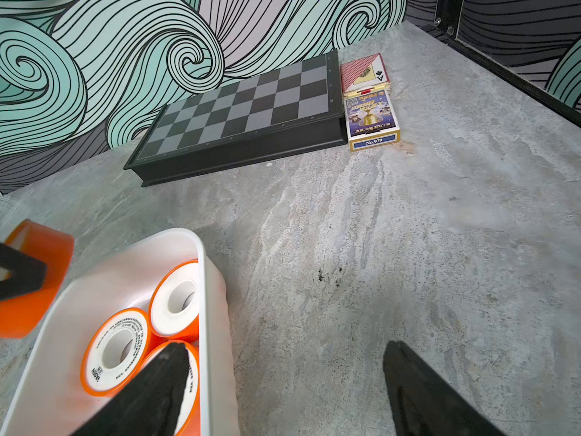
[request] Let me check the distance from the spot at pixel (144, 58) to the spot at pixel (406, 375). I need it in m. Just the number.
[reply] 0.605
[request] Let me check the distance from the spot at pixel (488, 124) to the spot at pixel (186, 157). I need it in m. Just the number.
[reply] 0.394
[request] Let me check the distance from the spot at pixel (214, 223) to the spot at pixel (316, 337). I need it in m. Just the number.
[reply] 0.188
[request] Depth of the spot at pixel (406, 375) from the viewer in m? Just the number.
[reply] 0.086
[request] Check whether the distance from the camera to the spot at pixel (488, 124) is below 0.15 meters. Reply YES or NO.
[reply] NO
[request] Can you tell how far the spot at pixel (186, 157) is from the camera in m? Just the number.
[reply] 0.370
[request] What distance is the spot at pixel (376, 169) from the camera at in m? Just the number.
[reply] 0.291
